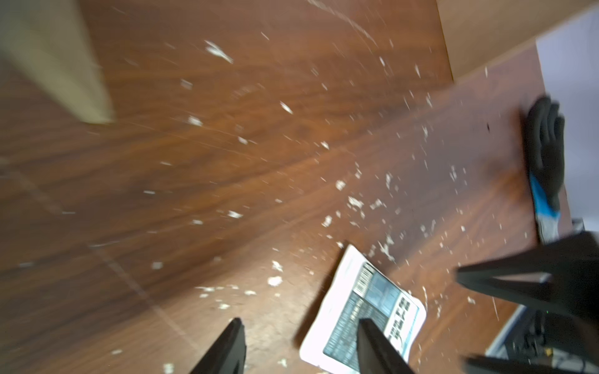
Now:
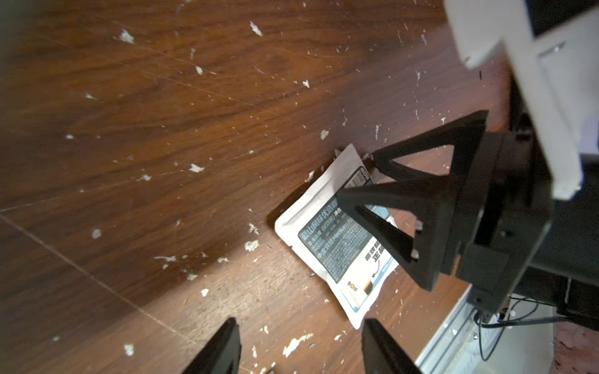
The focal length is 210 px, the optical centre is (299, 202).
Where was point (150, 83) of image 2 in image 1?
[207, 152]
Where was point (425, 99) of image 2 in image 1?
[433, 152]
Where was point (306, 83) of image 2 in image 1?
[325, 145]
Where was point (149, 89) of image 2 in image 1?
[206, 156]
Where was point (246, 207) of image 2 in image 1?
[272, 246]
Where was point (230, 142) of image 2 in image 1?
[262, 193]
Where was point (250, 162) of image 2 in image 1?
[278, 209]
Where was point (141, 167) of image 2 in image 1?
[194, 214]
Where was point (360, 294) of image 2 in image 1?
hidden
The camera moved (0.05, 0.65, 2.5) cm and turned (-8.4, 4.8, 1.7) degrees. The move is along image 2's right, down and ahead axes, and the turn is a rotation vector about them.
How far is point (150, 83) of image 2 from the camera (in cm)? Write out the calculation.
In image 1: (207, 152)
Lens distortion: small, but non-square pixels can throw off triangulation
Depth ≈ 10.9 cm
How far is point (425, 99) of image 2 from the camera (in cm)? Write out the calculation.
In image 1: (433, 152)
Lens distortion: small, but non-square pixels can throw off triangulation
Depth ≈ 23.2 cm
